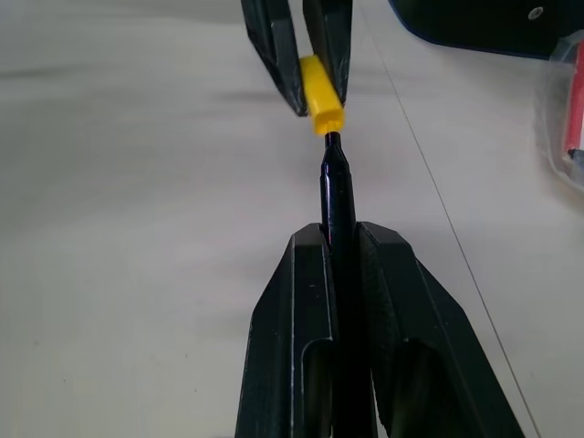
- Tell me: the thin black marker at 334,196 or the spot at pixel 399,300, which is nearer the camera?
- The spot at pixel 399,300
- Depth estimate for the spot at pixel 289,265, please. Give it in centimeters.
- 7.4 centimetres
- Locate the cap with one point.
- 320,94
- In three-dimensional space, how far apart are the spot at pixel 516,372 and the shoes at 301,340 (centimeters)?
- I can't tell, because I don't see any shoes.
